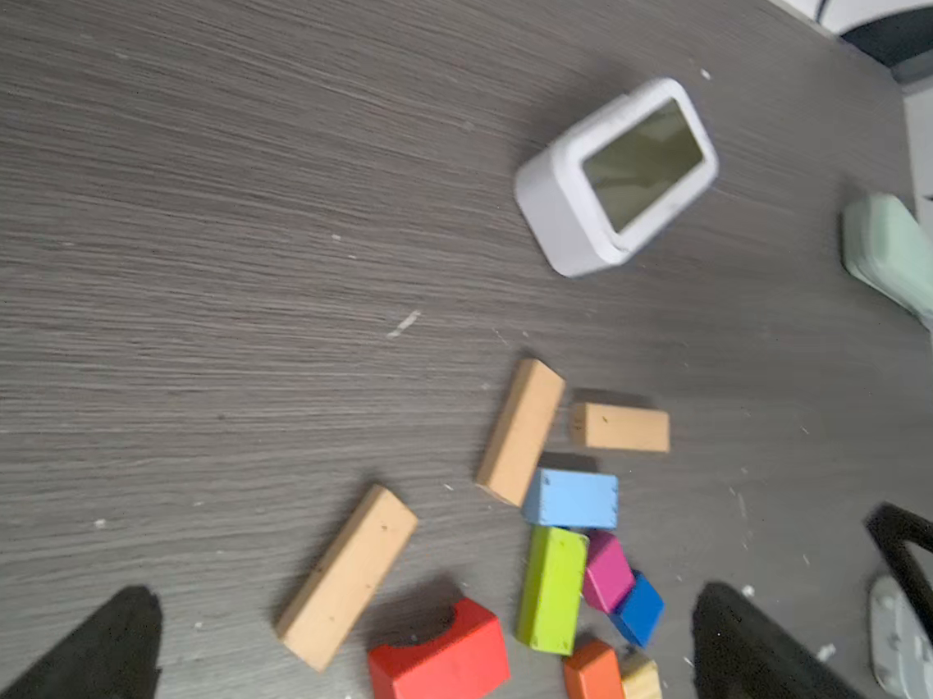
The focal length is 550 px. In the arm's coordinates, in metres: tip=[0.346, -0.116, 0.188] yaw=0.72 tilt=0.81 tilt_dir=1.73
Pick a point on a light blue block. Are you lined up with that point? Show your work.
Light blue block: at (572, 500)
Spot straight below the gripper: (220, 501)
Gap right in the picture ≈ 0.193 m
Gap up in the picture ≈ -0.011 m
Picture right, in the arm's axes = (cos(yaw), sin(yaw)) = (cos(0.72), sin(0.72)) = (0.752, 0.659)
Picture up, in the arm's axes = (-sin(yaw), cos(yaw)) = (-0.659, 0.752)
Move = gap right · picture right + gap up · picture up = 0.193 · (0.752, 0.659) + (-0.011) · (-0.659, 0.752) = (0.152, 0.119) m
Goal = tip + move = (0.346, -0.116) + (0.152, 0.119) = (0.498, 0.003) m
Distance to move = √(0.152² + 0.119²) = 0.193 m
Lined up (within 0.02 m)? 0.193 ≥ 0.02, so no
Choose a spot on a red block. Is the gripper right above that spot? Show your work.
Red block: at (435, 678)
Spot straight below the gripper: (220, 501)
Gap right in the picture ≈ 0.092 m
Gap up in the picture ≈ -0.075 m
Picture right, in the arm's axes = (cos(yaw), sin(yaw)) = (cos(0.72), sin(0.72)) = (0.752, 0.659)
Picture up, in the arm's axes = (-sin(yaw), cos(yaw)) = (-0.659, 0.752)
Move = gap right · picture right + gap up · picture up = 0.092 · (0.752, 0.659) + (-0.075) · (-0.659, 0.752) = (0.119, 0.004) m
Goal = tip + move = (0.346, -0.116) + (0.119, 0.004) = (0.465, -0.112) m
Distance to move = √(0.119² + 0.004²) = 0.119 m
Lined up (within 0.02 m)? 0.119 ≥ 0.02, so no
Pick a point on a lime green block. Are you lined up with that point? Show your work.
Lime green block: at (555, 568)
Spot straight below the gripper: (220, 501)
Gap right in the picture ≈ 0.180 m
Gap up in the picture ≈ -0.045 m
Picture right, in the arm's axes = (cos(yaw), sin(yaw)) = (cos(0.72), sin(0.72)) = (0.752, 0.659)
Picture up, in the arm's axes = (-sin(yaw), cos(yaw)) = (-0.659, 0.752)
Move = gap right · picture right + gap up · picture up = 0.180 · (0.752, 0.659) + (-0.045) · (-0.659, 0.752) = (0.165, 0.085) m
Goal = tip + move = (0.346, -0.116) + (0.165, 0.085) = (0.511, -0.031) m
Distance to move = √(0.165² + 0.085²) = 0.186 m
Lined up (within 0.02 m)? 0.186 ≥ 0.02, so no
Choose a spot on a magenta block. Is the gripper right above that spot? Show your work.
Magenta block: at (610, 578)
Spot straight below the gripper: (220, 501)
Gap right in the picture ≈ 0.222 m
Gap up in the picture ≈ -0.055 m
Picture right, in the arm's axes = (cos(yaw), sin(yaw)) = (cos(0.72), sin(0.72)) = (0.752, 0.659)
Picture up, in the arm's axes = (-sin(yaw), cos(yaw)) = (-0.659, 0.752)
Move = gap right · picture right + gap up · picture up = 0.222 · (0.752, 0.659) + (-0.055) · (-0.659, 0.752) = (0.203, 0.105) m
Goal = tip + move = (0.346, -0.116) + (0.203, 0.105) = (0.549, -0.011) m
Distance to move = √(0.203² + 0.105²) = 0.229 m
Lined up (within 0.02 m)? 0.229 ≥ 0.02, so no
